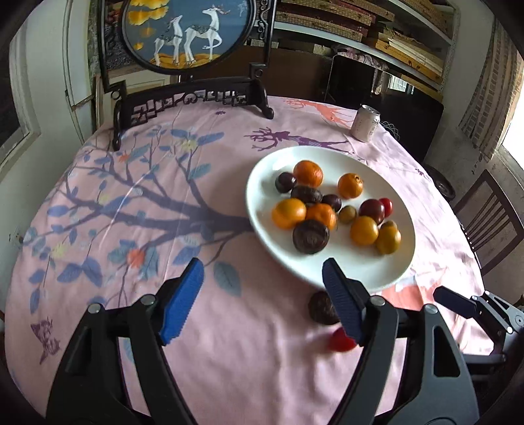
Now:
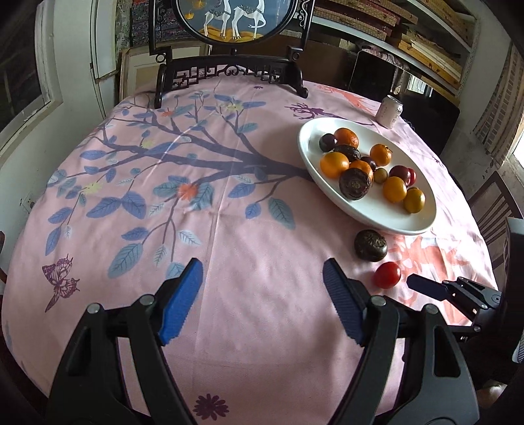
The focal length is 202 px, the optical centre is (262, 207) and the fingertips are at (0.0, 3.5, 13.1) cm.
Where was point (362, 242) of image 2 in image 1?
[316, 307]
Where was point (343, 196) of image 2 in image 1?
[295, 254]
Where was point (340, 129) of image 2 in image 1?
[300, 162]
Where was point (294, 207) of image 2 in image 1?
[241, 270]
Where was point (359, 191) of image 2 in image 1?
[316, 246]
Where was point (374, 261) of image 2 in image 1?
[329, 324]
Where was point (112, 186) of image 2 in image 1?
[74, 250]
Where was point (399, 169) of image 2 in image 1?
[370, 204]
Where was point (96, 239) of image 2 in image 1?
[67, 304]
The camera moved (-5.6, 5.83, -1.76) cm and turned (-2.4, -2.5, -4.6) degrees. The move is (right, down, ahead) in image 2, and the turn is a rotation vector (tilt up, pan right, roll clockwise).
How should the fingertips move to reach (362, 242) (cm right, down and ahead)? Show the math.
Same point in image 1: (316, 307)
Lens distortion: too large to triangulate
Depth by eye ≈ 19.6 cm
Right of the camera ≈ 10.8 cm
Down from the camera ≈ 3.8 cm
From the fingertips = (right, down, depth) − fingertips = (10.8, 3.8, 19.6) − (0.0, 3.5, 13.1) = (10.8, 0.3, 6.5) cm
Is that point where the fingertips would close? no
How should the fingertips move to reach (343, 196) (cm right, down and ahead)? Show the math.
Same point in image 1: (295, 254)
Lens distortion: small
With the camera's turn undone = (295, 254) rotated by (2.4, 2.5, 4.6) degrees = (300, 248)
Disparity in y = 248 − 196 = 52 px
Pixels from centre = 248 − 207 = 41 px
Depth = (focal length × move down − pixels from centre × move ahead) / disparity = (202 × 5.83 − 41 × (-1.76)) / 52 = (1177.66 − (-72.16)) / 52 = 1249.82 / 52 = 24.0 cm
Right of the camera ≈ 10.3 cm
Down from the camera ≈ -1.4 cm
From the fingertips = (right, down, depth) − fingertips = (10.3, -1.4, 24.0) − (0.0, 3.5, 13.1) = (10.3, -4.9, 10.9) cm
Is that point where the fingertips would close? no
